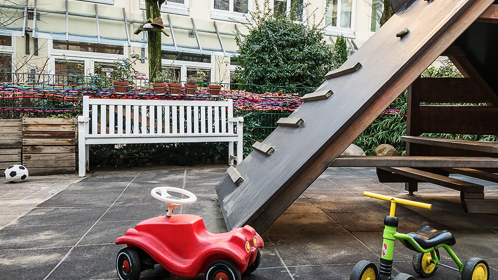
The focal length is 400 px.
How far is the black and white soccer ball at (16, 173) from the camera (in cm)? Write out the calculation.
Edges: (3, 173), (28, 173)
Real size ≈ 34.3 cm
Apparent size = 28 - 3 = 25 px
Depth = focal length · real size / apparent size = 400 · 34.3 / 25 = 548.8 cm
